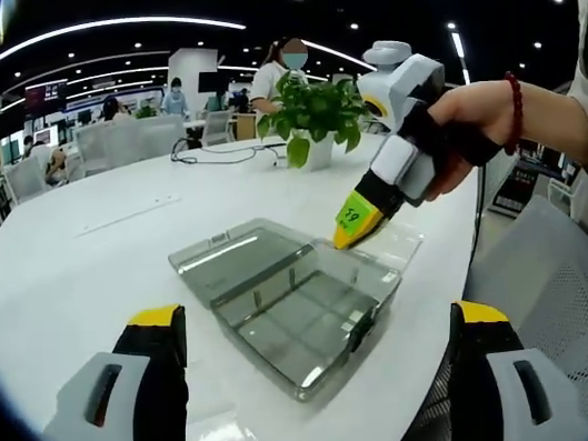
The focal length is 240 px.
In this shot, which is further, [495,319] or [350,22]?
[350,22]

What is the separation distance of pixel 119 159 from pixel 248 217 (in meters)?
0.853

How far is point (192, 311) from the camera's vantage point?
235 millimetres

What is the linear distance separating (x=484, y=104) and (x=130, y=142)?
3.939 feet

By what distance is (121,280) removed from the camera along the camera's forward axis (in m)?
0.260

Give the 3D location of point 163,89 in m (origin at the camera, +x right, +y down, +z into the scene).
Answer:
(-3.379, -3.189, 4.563)

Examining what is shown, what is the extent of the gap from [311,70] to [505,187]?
4978 mm

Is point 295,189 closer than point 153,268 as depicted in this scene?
No

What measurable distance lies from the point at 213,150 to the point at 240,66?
5.264m

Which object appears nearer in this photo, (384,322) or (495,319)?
(495,319)

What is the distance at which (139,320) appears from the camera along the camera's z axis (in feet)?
0.252

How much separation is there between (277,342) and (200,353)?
7.7 centimetres

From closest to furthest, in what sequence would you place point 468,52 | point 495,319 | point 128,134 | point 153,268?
point 495,319 < point 153,268 < point 128,134 < point 468,52

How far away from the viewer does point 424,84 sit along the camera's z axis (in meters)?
0.140

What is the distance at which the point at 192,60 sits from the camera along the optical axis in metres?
4.175

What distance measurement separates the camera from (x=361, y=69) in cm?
476.4

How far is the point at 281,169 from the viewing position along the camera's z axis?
2.403ft

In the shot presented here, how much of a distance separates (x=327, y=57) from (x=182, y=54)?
3542 millimetres

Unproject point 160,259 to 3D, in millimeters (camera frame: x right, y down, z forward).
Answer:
(-203, 61, 312)

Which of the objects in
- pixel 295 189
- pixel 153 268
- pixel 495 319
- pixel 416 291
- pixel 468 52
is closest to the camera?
pixel 495 319

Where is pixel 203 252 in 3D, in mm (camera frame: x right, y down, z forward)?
(-120, 44, 294)

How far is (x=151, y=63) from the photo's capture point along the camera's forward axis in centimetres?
406.4

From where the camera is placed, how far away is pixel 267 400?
15.1 cm
